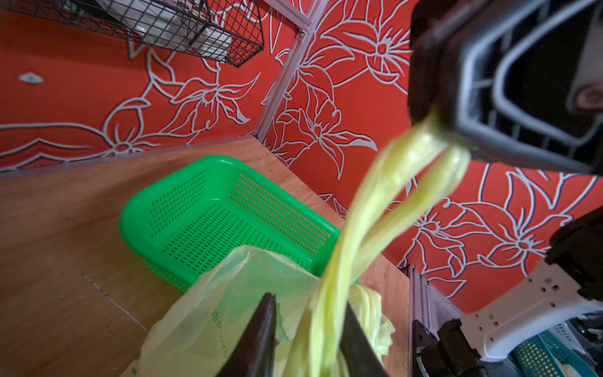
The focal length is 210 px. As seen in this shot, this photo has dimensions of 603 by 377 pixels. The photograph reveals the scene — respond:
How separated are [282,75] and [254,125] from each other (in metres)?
0.20

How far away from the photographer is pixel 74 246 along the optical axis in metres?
0.30

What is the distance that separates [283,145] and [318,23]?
1.286 ft

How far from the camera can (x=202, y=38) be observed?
10.93 inches

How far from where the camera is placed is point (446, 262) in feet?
2.21

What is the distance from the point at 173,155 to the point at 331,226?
0.41m

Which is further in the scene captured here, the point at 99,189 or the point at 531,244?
the point at 531,244

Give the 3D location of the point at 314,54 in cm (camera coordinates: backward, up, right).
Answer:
(-68.9, 39.2, 3.2)

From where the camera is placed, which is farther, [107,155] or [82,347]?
[107,155]

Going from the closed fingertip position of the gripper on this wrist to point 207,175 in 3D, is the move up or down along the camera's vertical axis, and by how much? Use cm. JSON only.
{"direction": "up", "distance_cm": 6.4}

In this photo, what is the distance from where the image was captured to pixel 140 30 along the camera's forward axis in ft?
0.73

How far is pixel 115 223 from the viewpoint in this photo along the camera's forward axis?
0.34 metres

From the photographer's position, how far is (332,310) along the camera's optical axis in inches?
2.59

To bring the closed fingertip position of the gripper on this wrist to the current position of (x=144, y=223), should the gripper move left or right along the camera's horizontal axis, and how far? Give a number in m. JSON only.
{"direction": "left", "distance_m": 0.232}

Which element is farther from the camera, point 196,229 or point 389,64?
point 389,64

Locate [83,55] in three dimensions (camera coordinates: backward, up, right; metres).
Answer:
(-0.319, 0.180, -0.336)

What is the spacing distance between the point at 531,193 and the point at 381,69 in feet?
1.64

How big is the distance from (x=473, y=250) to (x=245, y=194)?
26.72 inches

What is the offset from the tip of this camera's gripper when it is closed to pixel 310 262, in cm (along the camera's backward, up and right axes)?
(-40.4, -12.6, 1.3)

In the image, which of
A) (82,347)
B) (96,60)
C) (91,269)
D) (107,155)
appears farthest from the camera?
(107,155)

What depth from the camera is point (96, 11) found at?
20.8 centimetres

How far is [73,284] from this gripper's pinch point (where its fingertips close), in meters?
0.35

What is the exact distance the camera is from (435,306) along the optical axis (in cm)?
63.6

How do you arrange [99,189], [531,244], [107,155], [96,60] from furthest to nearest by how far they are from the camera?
[531,244], [107,155], [99,189], [96,60]

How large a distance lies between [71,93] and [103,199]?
0.533 feet

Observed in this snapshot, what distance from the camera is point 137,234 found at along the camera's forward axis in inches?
10.38

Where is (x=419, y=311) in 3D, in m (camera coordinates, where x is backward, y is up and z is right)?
(-0.583, -0.335, 0.316)
